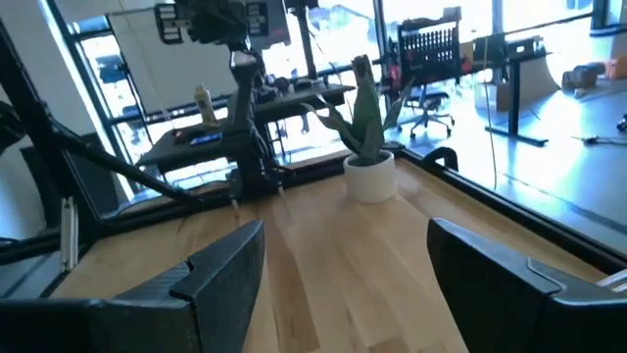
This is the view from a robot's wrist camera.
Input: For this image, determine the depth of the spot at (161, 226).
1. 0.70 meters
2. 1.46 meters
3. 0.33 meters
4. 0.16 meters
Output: 1
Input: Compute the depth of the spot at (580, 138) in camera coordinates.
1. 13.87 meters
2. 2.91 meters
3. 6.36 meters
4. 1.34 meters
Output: 2
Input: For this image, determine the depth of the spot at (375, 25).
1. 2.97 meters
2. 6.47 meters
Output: 1
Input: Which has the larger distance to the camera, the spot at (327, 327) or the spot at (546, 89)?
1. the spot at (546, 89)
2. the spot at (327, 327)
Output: 1
